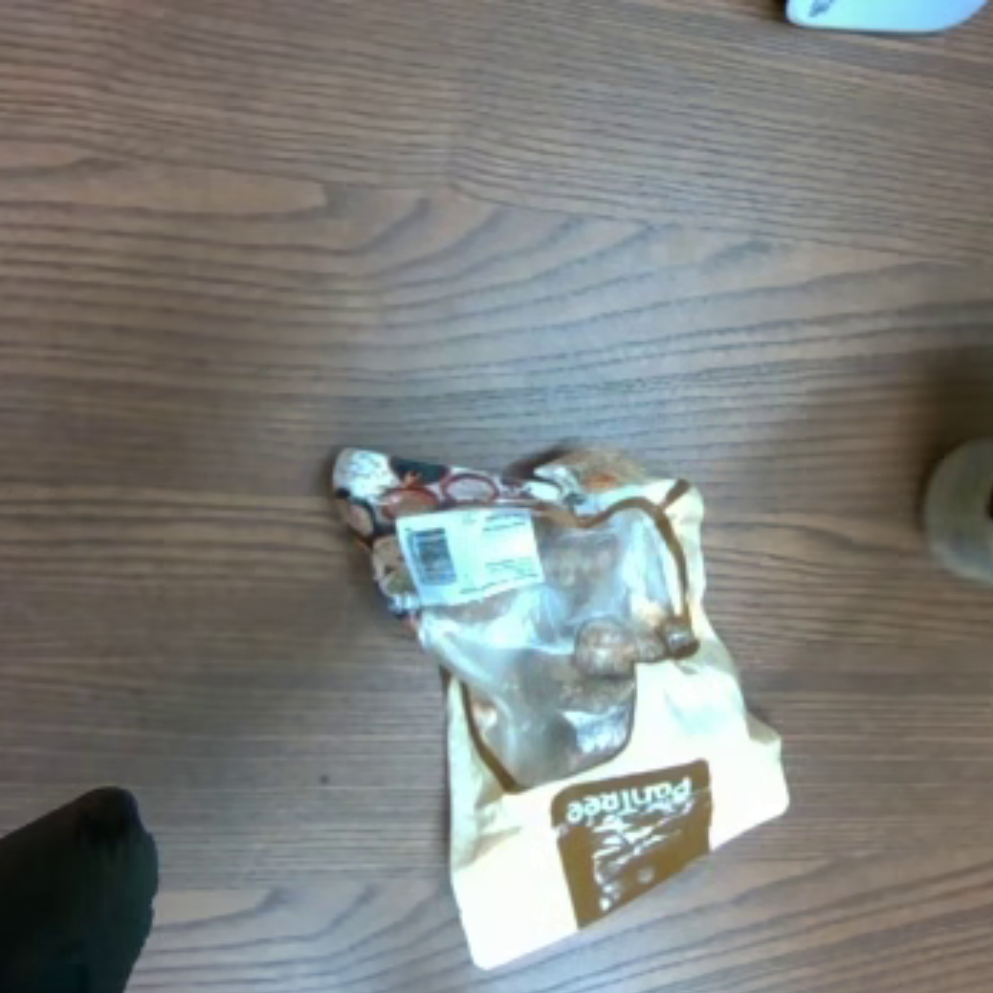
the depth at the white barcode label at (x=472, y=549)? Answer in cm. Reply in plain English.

The white barcode label at (x=472, y=549) sits 34.7 cm from the camera.

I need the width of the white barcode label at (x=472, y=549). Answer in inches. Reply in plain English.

To fit around the white barcode label at (x=472, y=549), the fingers should spread 1.9 in.

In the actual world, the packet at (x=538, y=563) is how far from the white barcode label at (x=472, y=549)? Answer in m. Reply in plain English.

Between the packet at (x=538, y=563) and the white barcode label at (x=472, y=549), the distance is 0.025 m.

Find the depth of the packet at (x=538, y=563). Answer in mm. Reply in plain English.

Looking through the camera, the packet at (x=538, y=563) is about 351 mm away.

